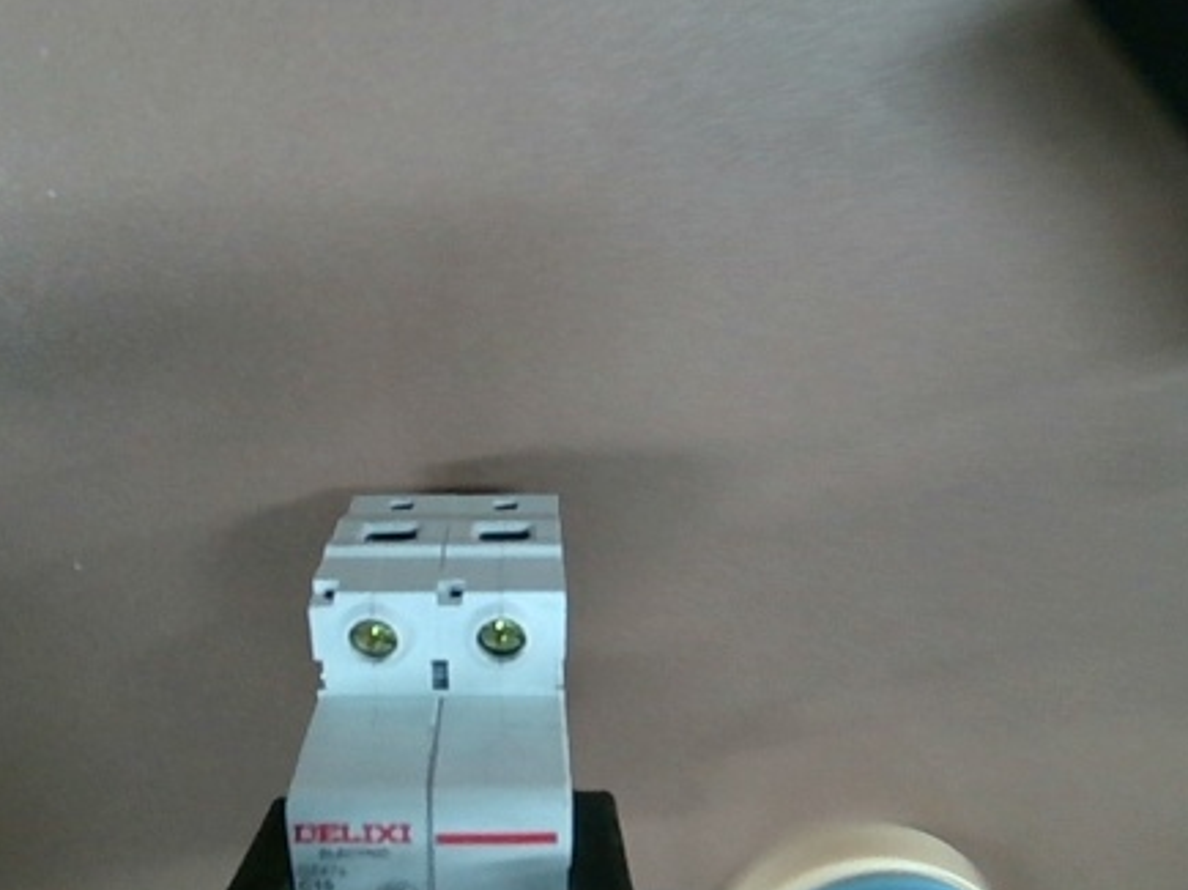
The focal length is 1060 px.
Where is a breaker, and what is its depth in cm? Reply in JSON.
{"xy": [428, 809], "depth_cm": 13.4}
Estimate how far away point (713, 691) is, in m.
0.216
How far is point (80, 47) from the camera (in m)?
0.182
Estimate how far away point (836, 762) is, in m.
0.221
